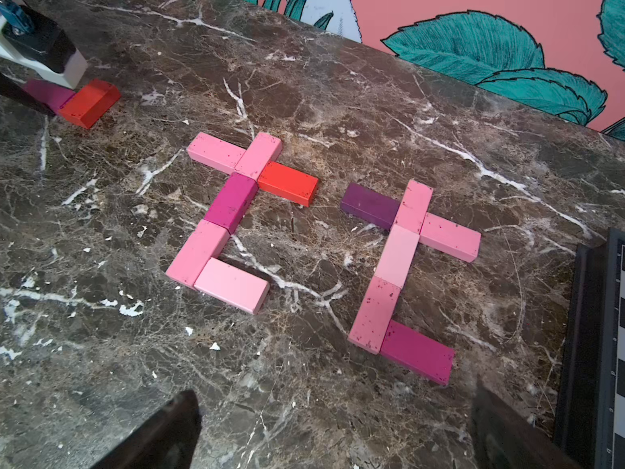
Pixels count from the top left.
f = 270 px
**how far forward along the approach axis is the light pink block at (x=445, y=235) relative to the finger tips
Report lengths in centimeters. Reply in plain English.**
Counting only the direction the gripper points, the light pink block at (x=445, y=235) is ahead of the jaw tips by 19.7 cm.

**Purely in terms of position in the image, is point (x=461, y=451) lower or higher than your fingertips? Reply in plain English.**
Point (x=461, y=451) is lower in the image.

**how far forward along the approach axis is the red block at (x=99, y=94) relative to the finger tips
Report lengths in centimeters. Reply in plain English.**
Counting only the direction the gripper points, the red block at (x=99, y=94) is ahead of the jaw tips by 30.2 cm.

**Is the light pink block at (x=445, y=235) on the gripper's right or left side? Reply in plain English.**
To reach the light pink block at (x=445, y=235), the hand has to go right.

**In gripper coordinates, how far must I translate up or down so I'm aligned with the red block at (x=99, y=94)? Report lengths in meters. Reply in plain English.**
In the gripper's frame, the vertical correction needed to align with the red block at (x=99, y=94) is 0.097 m up.

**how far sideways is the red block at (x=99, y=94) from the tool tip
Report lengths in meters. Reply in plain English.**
Seen from the wrist camera, the red block at (x=99, y=94) is offset from the fingertips by 0.284 m left.

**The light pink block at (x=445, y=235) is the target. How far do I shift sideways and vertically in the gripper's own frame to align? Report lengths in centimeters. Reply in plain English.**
The alignment correction needed for the light pink block at (x=445, y=235) in the gripper's frame is 11.5 cm right and 2.8 cm down.

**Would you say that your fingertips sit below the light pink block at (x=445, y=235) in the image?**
Yes.

